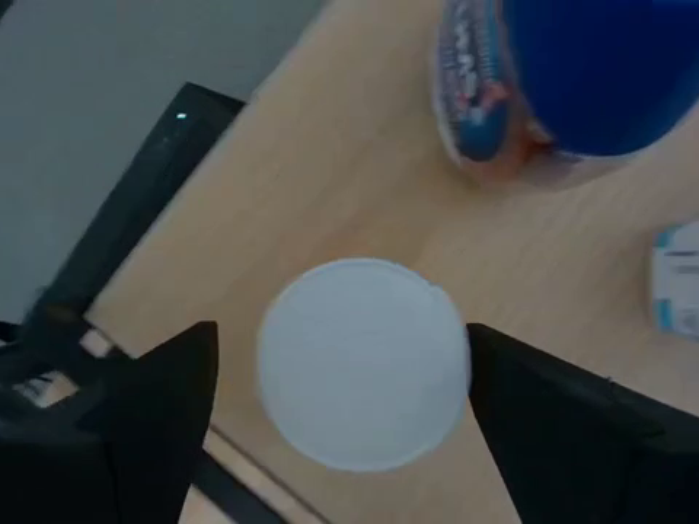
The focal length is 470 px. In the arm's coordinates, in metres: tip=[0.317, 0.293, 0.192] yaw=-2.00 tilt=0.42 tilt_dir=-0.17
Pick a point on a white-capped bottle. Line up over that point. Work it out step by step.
White-capped bottle: at (363, 363)
Going straight down, the gripper lands at: (349, 348)
Offset right in the image ≈ 0.003 m
Offset up in the image ≈ -0.002 m
Image right, in the arm's axes = (cos(yaw), sin(yaw)) = (cos(-2.00), sin(-2.00)) = (-0.416, -0.909)
Image up, in the arm's axes = (-sin(yaw), cos(yaw)) = (0.909, -0.416)
Move = offset right · image right + offset up · image up = 0.003 · (-0.416, -0.909) + (-0.002) · (0.909, -0.416) = (-0.003, -0.002) m
Goal = tip + move = (0.317, 0.293) + (-0.003, -0.002) = (0.314, 0.291) m
Distance to move = √((-0.003)² + (-0.002)²) = 0.004 m
Lined up before moving (within 0.02 m)? 0.004 < 0.02, so yes
